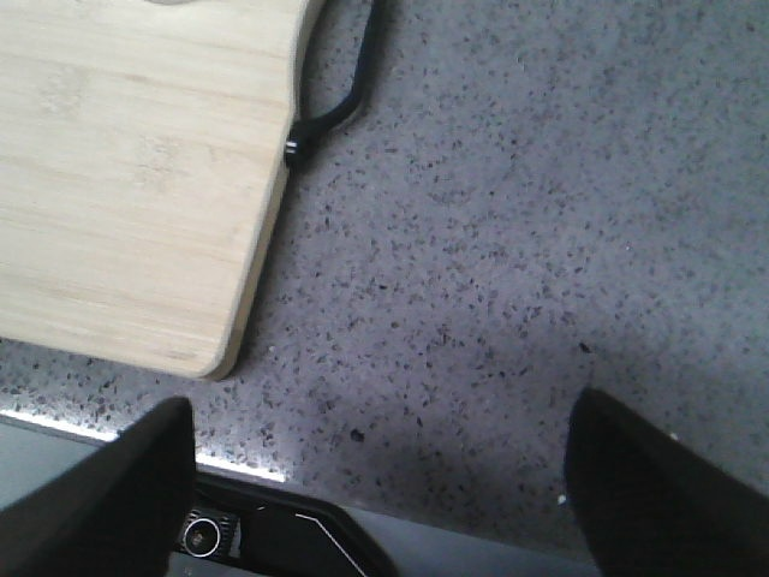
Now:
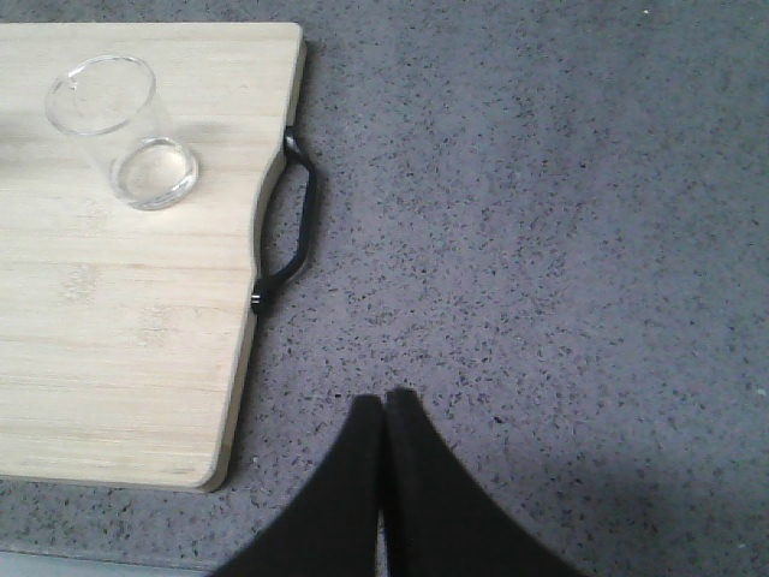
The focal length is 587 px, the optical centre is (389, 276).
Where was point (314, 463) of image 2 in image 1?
[345, 365]
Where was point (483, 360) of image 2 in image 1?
[577, 269]
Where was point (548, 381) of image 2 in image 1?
[657, 310]
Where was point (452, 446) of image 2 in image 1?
[520, 371]
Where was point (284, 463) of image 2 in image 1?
[307, 359]
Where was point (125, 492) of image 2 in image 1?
[108, 364]
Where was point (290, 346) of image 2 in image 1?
[328, 216]
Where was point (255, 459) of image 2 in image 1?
[272, 349]
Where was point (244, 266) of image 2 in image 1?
[280, 100]
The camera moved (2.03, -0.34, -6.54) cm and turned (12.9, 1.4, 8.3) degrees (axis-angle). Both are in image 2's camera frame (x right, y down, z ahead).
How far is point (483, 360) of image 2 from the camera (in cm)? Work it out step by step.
Match in image 1: (577, 269)
Lens distortion: small
With the camera's turn undone = (577, 269) rotated by (-12.9, -1.4, -8.3) degrees = (571, 375)
Parallax in x = 571 - 483 = 88 px
Pixels from centre = 571 - 389 = 182 px
Depth = (focal length × move right - pixels from centre × move ahead) / parallax = (587 × 2.03 - 182 × (-6.54)) / 88 = (1191.61 - (-1190.28)) / 88 = 2381.89 / 88 = 27.1 cm
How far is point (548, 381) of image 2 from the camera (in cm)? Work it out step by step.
Match in image 1: (657, 310)
Lens distortion: small
With the camera's turn undone = (657, 310) rotated by (-12.9, -1.4, -8.3) degrees = (660, 405)
Parallax in x = 660 - 548 = 112 px
Pixels from centre = 660 - 389 = 271 px
Depth = (focal length × move right - pixels from centre × move ahead) / parallax = (587 × 2.03 - 271 × (-6.54)) / 112 = (1191.61 - (-1772.34)) / 112 = 2963.95 / 112 = 26.5 cm
